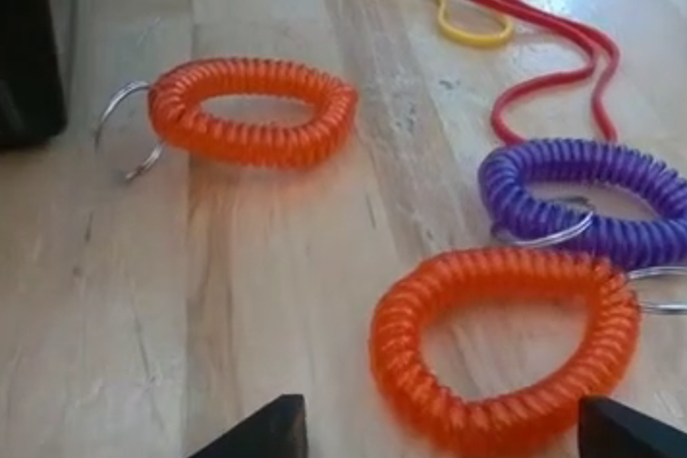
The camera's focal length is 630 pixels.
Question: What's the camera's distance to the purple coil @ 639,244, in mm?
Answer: Around 140 millimeters

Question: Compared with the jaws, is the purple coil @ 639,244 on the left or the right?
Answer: Right

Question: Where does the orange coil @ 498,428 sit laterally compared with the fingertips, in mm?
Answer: 10 millimeters right

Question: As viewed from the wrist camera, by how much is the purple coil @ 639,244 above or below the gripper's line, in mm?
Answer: 21 millimeters up

